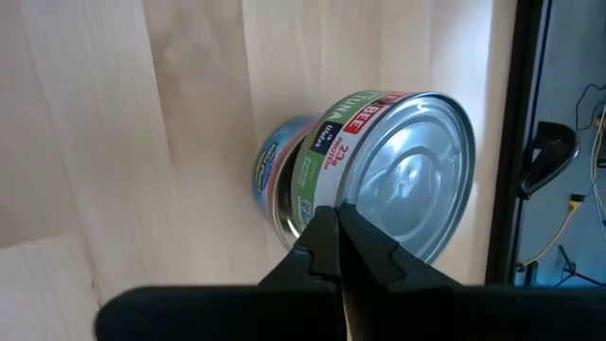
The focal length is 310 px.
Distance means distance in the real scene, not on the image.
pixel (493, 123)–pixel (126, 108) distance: 0.291 m
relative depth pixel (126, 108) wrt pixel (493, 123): -0.131 m
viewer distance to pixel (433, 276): 0.061 m
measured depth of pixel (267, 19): 0.169 m
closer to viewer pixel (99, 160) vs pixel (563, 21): Pixel (99, 160)
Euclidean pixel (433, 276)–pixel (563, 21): 0.333 m
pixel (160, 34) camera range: 0.148 m
